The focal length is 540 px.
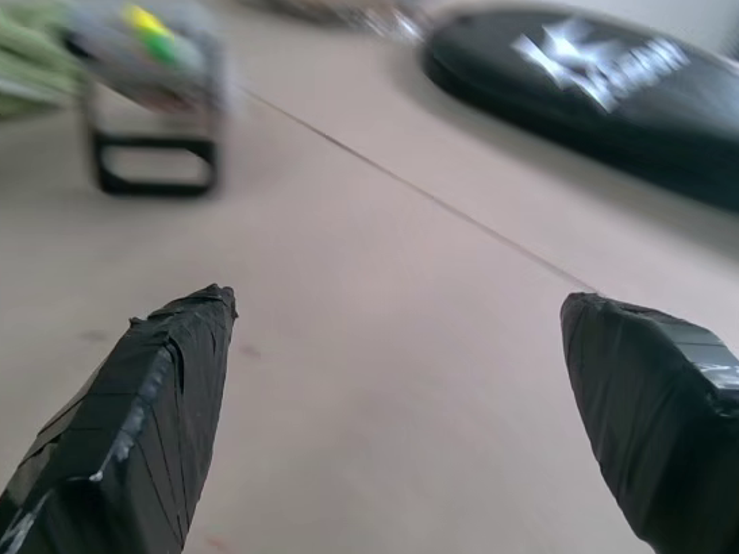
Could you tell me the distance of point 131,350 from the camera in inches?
2.75

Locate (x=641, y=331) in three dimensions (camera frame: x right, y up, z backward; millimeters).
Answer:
(39, -8, -79)

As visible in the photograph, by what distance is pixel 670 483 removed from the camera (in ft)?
0.228

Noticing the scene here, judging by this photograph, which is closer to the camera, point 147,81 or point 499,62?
point 147,81

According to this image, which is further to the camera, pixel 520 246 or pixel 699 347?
pixel 520 246

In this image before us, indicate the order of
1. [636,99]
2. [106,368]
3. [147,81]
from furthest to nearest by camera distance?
[636,99]
[147,81]
[106,368]

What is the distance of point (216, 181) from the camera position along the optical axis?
0.300 metres

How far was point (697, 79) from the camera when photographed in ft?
1.242

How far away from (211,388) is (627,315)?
0.221 ft

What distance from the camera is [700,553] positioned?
0.216 feet

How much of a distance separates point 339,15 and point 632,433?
19.62 inches

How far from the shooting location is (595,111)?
355 millimetres

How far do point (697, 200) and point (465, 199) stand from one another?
0.153 m

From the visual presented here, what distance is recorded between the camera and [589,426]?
9.2 centimetres

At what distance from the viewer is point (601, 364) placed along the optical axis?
0.289 feet

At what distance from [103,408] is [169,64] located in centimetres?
24.1

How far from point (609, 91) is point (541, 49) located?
0.240 feet

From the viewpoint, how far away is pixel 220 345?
0.095 meters

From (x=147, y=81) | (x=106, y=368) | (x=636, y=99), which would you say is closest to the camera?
(x=106, y=368)

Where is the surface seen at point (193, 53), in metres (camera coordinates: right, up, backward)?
(-0.089, 0.114, -0.263)

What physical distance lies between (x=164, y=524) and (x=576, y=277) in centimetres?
25.8

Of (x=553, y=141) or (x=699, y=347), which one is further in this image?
(x=553, y=141)

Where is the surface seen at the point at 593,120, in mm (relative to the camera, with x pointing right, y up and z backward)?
(148, 104, -357)
